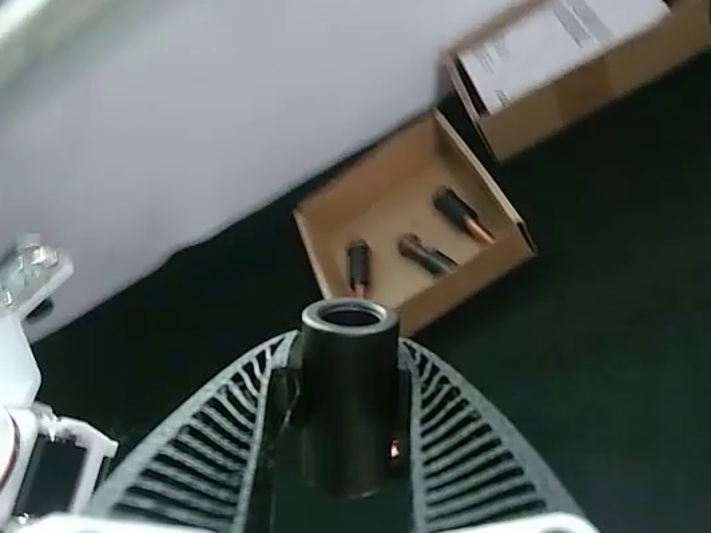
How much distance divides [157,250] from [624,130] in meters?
0.49

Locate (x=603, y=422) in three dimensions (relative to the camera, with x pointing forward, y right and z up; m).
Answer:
(0.350, 0.142, -0.089)

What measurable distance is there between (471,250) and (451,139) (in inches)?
4.27

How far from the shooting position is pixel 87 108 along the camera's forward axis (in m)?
0.55

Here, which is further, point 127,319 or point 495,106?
point 127,319

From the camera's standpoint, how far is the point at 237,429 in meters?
0.10

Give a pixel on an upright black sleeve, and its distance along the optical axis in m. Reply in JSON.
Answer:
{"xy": [349, 394], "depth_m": 0.121}

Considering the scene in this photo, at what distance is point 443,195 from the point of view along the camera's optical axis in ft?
1.60

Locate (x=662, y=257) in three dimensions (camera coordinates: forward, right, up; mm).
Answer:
(383, 193, 6)

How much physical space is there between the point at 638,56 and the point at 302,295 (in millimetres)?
325

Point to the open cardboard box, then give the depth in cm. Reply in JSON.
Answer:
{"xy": [364, 194], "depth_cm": 54.4}

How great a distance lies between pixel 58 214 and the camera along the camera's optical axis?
2.054 feet

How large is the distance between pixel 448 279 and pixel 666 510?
192 millimetres

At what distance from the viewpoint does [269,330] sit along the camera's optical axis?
0.53 metres

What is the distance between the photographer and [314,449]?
129 millimetres

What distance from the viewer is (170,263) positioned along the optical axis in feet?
2.20

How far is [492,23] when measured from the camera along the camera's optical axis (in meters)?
0.53

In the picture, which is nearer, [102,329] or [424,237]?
[424,237]

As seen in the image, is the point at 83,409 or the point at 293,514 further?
the point at 83,409
